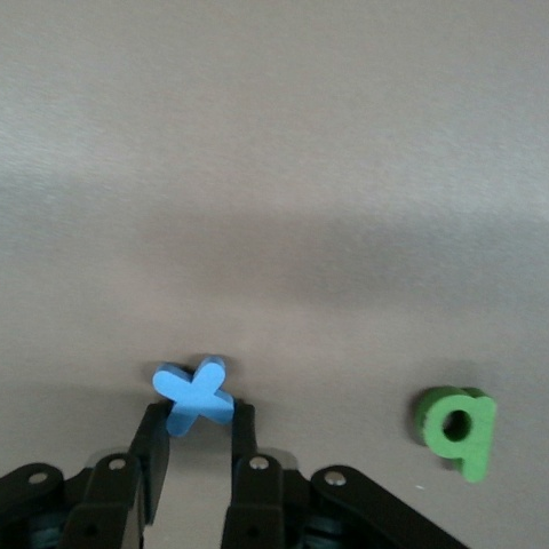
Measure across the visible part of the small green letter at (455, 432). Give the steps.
Physical size ≈ 2.5 cm
Opposite edges: (417, 427), (490, 438)
Size in the image = √((490 - 417)² + (438 - 427)²) = 74 px
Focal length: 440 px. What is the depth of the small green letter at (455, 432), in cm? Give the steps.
Depth = focal length × physical size / size in the image = 440 × 2.5 / 74 = 14.9 cm
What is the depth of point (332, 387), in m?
0.16
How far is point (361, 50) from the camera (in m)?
0.14
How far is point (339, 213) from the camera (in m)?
0.15
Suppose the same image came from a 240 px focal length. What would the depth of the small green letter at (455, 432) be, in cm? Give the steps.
Depth = focal length × physical size / size in the image = 240 × 2.5 / 74 = 8.1 cm
